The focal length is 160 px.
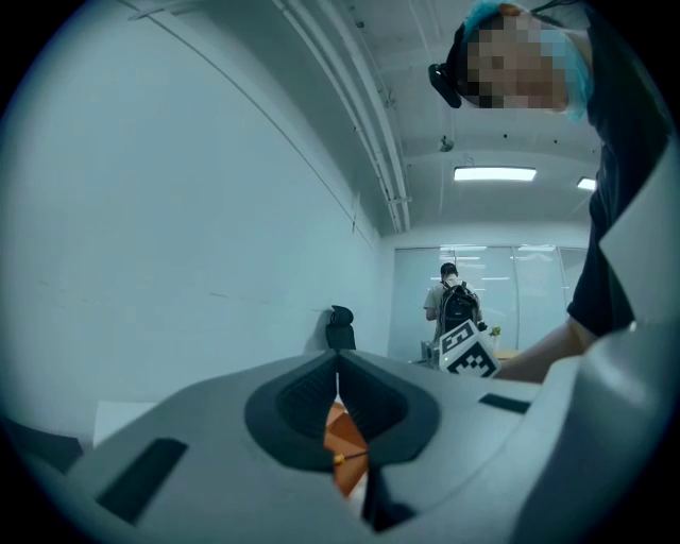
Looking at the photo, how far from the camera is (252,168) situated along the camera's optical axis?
72.6 cm

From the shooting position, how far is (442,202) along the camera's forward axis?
276.5cm

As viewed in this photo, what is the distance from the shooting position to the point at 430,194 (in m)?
2.92

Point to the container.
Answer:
(344, 439)

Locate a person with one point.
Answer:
(435, 299)

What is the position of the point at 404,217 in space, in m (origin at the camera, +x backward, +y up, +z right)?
(-2.574, 0.951, 1.119)

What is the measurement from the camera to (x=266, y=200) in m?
0.83

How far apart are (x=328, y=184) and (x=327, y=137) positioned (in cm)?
61.1

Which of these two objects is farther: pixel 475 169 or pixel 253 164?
pixel 475 169

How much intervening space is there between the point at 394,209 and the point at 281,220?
2037mm

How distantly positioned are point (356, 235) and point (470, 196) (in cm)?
270.1

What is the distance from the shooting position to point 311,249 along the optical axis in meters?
1.22

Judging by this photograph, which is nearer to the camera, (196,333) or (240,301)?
(196,333)

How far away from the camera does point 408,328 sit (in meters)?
2.52

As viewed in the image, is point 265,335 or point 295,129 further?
point 295,129

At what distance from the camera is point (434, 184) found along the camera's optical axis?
2.66 meters

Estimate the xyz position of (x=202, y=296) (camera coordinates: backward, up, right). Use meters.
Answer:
(-0.539, -0.102, -0.564)

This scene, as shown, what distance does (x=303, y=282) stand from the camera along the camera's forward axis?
112.0cm

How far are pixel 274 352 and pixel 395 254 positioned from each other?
8.825 feet
